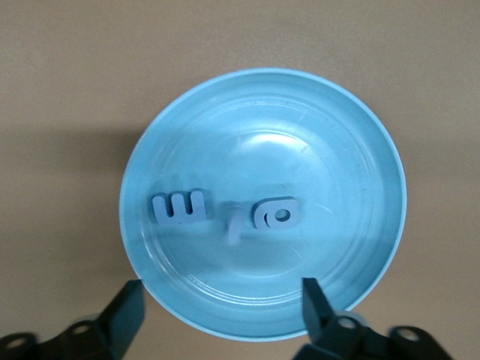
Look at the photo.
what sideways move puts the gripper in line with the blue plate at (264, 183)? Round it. right by 3 cm
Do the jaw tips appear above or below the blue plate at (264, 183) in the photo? below
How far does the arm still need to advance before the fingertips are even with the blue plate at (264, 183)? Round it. approx. 6 cm
